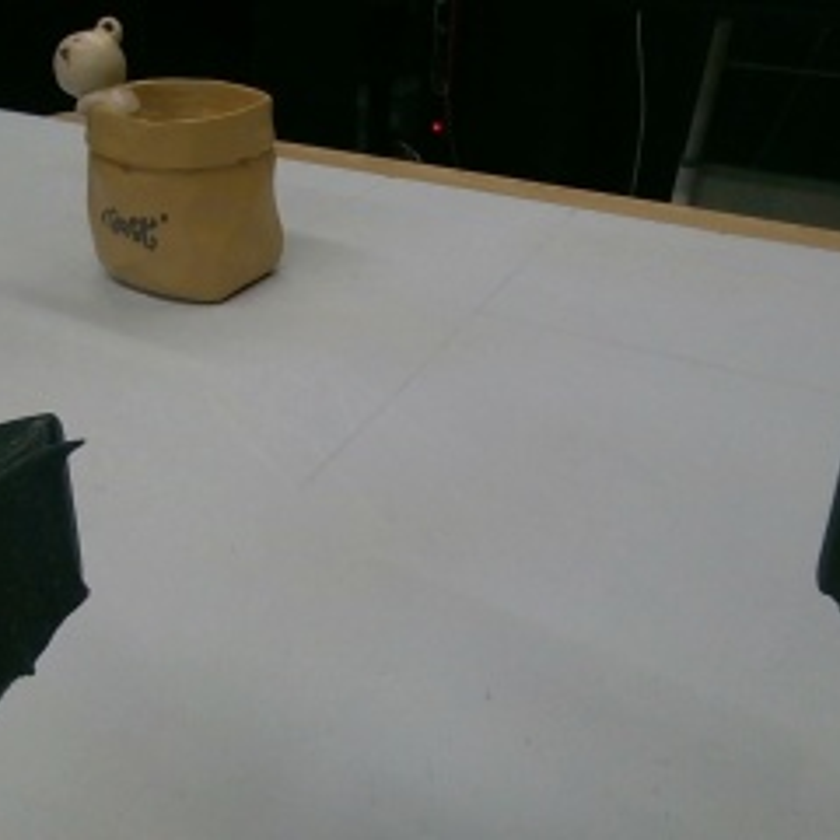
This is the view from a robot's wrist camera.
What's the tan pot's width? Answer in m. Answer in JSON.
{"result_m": 0.076}
